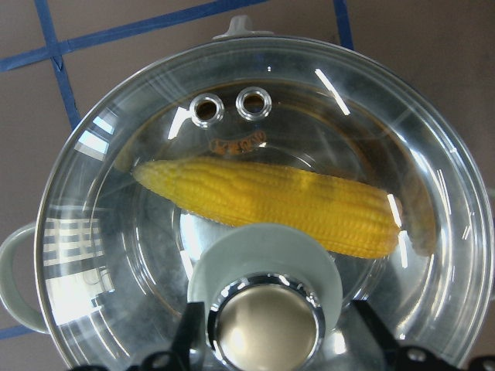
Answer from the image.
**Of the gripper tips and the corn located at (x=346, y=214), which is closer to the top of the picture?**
The corn located at (x=346, y=214)

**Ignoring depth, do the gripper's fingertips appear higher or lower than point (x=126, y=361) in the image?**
Higher

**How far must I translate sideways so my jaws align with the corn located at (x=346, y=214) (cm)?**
Right: 4.8 cm

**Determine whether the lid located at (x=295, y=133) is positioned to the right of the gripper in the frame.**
Yes

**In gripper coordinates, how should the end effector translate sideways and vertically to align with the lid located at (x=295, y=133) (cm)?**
Right: 1.9 cm / up: 8.6 cm

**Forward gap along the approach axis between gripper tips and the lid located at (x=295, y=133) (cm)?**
Approx. 9.6 cm

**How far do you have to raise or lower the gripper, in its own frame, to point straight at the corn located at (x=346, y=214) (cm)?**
Up: 3.5 cm

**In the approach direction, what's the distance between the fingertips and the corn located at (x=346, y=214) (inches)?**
Approx. 2.6 in

